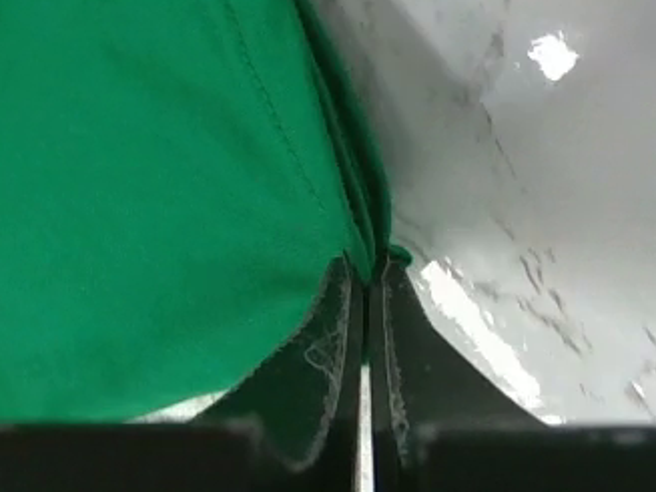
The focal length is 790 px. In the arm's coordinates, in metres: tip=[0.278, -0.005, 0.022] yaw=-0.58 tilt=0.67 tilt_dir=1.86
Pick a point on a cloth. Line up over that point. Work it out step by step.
Cloth: at (59, 165)
Going straight down, the gripper lands at: (415, 235)
Gap right in the picture ≈ -0.102 m
Gap up in the picture ≈ -0.005 m (measured parallel to the ground, though from here the point appears above the landing spot)
Picture right, in the arm's axes = (cos(yaw), sin(yaw)) = (cos(-0.58), sin(-0.58)) = (0.836, -0.548)
Picture up, in the arm's axes = (-sin(yaw), cos(yaw)) = (0.548, 0.836)
Move = gap right * picture right + gap up * picture up = -0.102 * (0.836, -0.548) + (-0.005) * (0.548, 0.836) = (-0.088, 0.052) m
Target = tip + move = (0.278, -0.005) + (-0.088, 0.052) = (0.190, 0.047) m
Length of the move = sqrt((-0.088)^2 + 0.052^2) = 0.102 m
Lined up before the move (within 0.02 m)? 0.102 >= 0.02, so no
